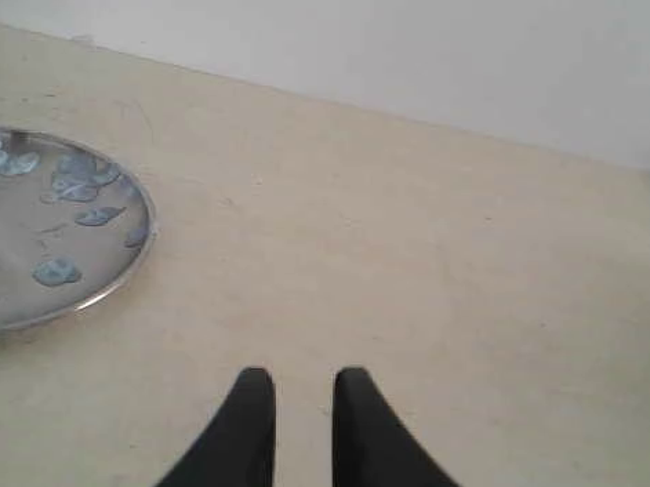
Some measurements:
- Taking depth into account, what's the distance between point x=544, y=446 and the plate located at x=2, y=226? I need it in centimetres. Round it. Answer in JSON.
- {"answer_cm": 33}
- closer to camera: point x=271, y=126 or the plate located at x=2, y=226? Answer in JSON.
- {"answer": "plate located at x=2, y=226"}
- Which is further into the scene, point x=465, y=46 or point x=171, y=155? Answer in JSON.
- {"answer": "point x=465, y=46"}
- What distance separates point x=552, y=8 from the camera? I need it in centimetres. Round it. Answer in JSON.
- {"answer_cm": 60}
- From where this photo was taken, how far away is point x=523, y=43? I need it in centimetres. Round it. Answer in JSON.
- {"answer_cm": 62}
- From where this photo was taken, how far away is point x=544, y=446? I need it in centimetres. Round it. Answer in JSON.
- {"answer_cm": 36}
- i need the depth for point x=273, y=156
I need it in centimetres. Round it. Answer in JSON.
- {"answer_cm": 55}
- Q: distance between point x=271, y=126 and point x=273, y=156? I need it in centimetres. Round it. Answer in JSON.
- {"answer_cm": 5}
